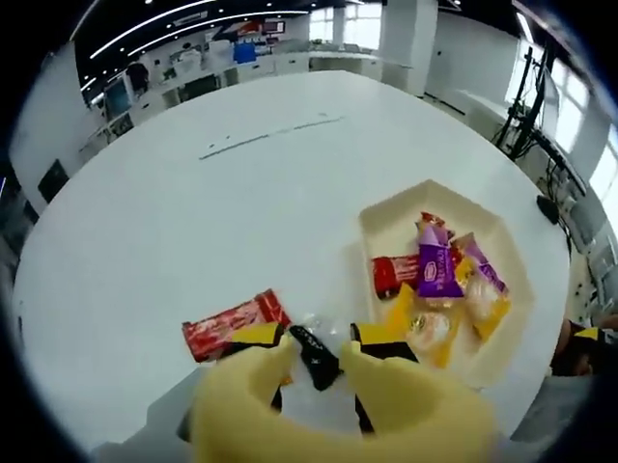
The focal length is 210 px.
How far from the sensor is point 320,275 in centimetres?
17.1

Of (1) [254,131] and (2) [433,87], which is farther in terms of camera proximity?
(2) [433,87]

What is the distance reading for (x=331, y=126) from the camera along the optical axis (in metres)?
0.336

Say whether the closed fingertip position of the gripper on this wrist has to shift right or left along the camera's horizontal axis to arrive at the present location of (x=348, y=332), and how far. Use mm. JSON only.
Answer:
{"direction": "right", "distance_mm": 26}

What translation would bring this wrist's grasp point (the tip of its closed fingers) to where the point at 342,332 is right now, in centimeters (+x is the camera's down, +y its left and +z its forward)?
(2.4, -2.1, 1.9)

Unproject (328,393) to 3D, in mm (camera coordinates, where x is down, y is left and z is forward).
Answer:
(114, -8, 115)

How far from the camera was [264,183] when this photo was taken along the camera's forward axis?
238 mm

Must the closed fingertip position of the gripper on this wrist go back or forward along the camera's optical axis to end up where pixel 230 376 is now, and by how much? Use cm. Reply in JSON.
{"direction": "back", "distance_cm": 7.0}

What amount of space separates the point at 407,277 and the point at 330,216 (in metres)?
0.099

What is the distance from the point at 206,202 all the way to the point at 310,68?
3633 millimetres

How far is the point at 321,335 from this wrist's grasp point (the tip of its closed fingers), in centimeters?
3.1

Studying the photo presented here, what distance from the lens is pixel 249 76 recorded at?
1501mm

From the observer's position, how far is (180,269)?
168 mm

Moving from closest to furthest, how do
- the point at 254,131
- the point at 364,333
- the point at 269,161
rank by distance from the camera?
the point at 364,333 → the point at 269,161 → the point at 254,131

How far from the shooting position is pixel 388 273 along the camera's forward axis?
153 millimetres

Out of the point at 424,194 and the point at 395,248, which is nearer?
the point at 395,248

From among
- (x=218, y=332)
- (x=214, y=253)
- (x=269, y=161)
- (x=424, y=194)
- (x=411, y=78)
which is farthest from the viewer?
(x=411, y=78)

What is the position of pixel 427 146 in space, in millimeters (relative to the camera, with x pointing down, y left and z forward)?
(-167, -206, 318)

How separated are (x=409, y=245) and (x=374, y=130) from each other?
255mm

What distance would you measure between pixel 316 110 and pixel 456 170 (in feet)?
1.019

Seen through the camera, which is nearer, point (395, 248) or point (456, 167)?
point (395, 248)

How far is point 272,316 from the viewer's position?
13.8cm

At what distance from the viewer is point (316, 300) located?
0.158 metres

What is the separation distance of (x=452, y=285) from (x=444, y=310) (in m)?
0.020

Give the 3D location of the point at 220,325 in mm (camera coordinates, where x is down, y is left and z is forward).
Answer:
(67, 72, 128)

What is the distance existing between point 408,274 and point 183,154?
1.283ft

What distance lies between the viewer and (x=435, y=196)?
0.671 feet
